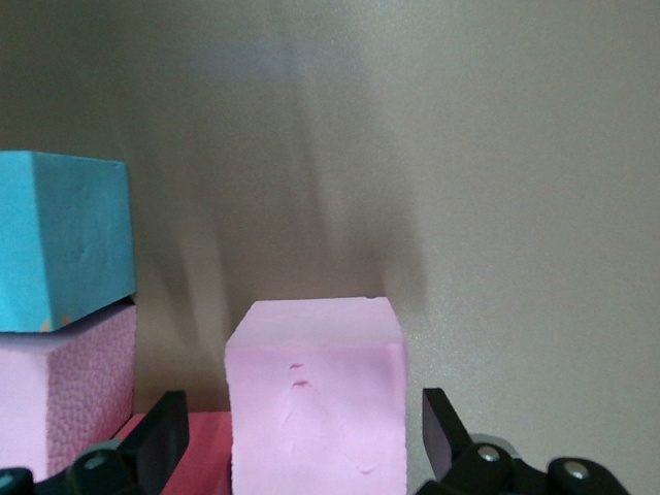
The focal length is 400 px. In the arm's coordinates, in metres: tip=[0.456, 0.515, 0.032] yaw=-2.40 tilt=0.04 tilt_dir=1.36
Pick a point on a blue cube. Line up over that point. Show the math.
Blue cube: pixel (67, 265)
Spot straight below the gripper: (306, 394)
Gap right in the image ≈ -0.084 m
Gap up in the image ≈ 0.058 m
Image right, in the arm's axes = (cos(yaw), sin(yaw)) = (cos(-2.40), sin(-2.40)) = (-0.737, -0.675)
Image up, in the arm's axes = (-sin(yaw), cos(yaw)) = (0.675, -0.737)
Move = gap right × image right + gap up × image up = -0.084 × (-0.737, -0.675) + 0.058 × (0.675, -0.737) = (0.101, 0.014) m
New position = tip + move = (0.456, 0.515) + (0.101, 0.014) = (0.557, 0.529) m
Distance to move = √(0.101² + 0.014²) = 0.102 m
Lined up before the move (within 0.02 m)? 0.102 ≥ 0.02, so no
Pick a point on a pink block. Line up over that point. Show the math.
Pink block: pixel (317, 368)
Spot straight below the gripper: (306, 394)
Gap right in the image ≈ 0.007 m
Gap up in the image ≈ 0.026 m
Image right, in the arm's axes = (cos(yaw), sin(yaw)) = (cos(-2.40), sin(-2.40)) = (-0.737, -0.675)
Image up, in the arm's axes = (-sin(yaw), cos(yaw)) = (0.675, -0.737)
Move = gap right × image right + gap up × image up = 0.007 × (-0.737, -0.675) + 0.026 × (0.675, -0.737) = (0.012, -0.024) m
New position = tip + move = (0.456, 0.515) + (0.012, -0.024) = (0.468, 0.491) m
Distance to move = √(0.012² + (-0.024)²) = 0.027 m
Lined up before the move (within 0.02 m)? 0.027 ≥ 0.02, so no
